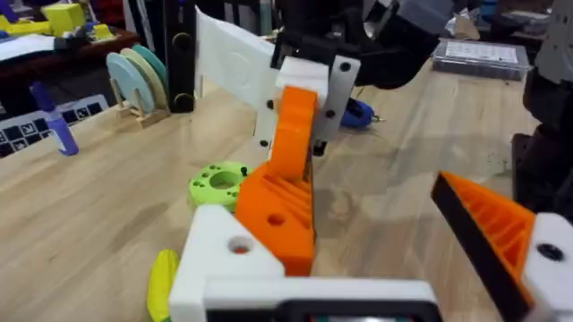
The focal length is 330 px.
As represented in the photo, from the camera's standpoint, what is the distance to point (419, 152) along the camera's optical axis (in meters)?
0.505

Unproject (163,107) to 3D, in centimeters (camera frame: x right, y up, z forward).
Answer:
(-22.3, 10.4, 60.3)

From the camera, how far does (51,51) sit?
1246 millimetres

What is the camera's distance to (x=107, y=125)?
59.2cm

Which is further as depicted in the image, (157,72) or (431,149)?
(157,72)

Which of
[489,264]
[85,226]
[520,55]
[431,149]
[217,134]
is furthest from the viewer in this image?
[520,55]

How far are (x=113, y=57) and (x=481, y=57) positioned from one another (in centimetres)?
77.7

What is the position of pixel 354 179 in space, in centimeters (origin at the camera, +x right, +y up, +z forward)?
(9.8, -2.1, 45.5)

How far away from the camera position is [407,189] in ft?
1.430

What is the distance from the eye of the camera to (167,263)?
0.315m

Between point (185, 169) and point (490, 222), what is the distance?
16.39 inches

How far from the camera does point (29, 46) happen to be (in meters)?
1.245

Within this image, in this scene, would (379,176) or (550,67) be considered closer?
(550,67)

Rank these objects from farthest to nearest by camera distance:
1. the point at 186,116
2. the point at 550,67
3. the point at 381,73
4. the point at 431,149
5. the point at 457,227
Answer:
1. the point at 186,116
2. the point at 431,149
3. the point at 550,67
4. the point at 381,73
5. the point at 457,227

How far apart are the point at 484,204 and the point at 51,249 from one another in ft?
1.383

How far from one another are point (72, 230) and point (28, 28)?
1511mm

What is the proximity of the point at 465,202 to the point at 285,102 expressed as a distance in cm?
10.2

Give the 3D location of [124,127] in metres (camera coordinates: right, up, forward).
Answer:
(-0.285, 0.066, 0.585)

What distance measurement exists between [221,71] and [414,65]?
7.06 inches

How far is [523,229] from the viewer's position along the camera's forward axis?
4.74 inches

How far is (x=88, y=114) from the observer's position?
147.5 centimetres

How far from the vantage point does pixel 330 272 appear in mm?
335

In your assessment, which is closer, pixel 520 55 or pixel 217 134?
pixel 217 134
